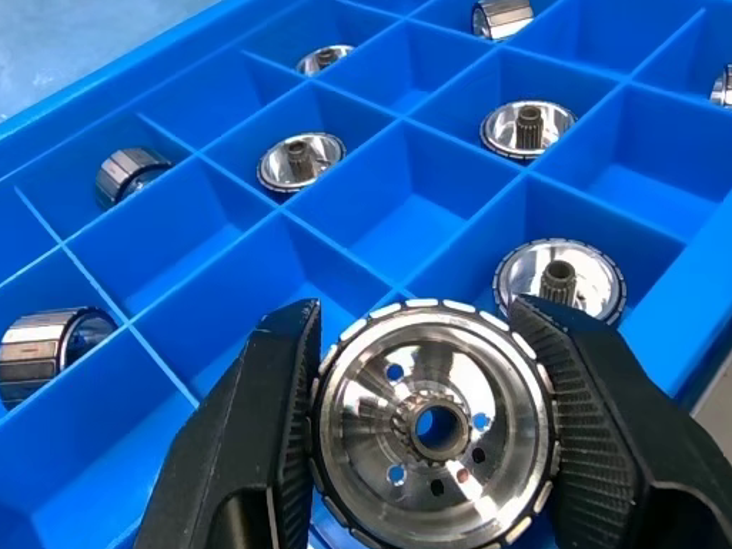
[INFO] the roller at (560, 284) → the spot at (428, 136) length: 2.7 inches
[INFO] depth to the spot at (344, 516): 3.2 inches
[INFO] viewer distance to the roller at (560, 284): 5.9 inches
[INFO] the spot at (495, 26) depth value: 8.8 inches
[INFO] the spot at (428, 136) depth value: 7.3 inches
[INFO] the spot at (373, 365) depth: 3.4 inches
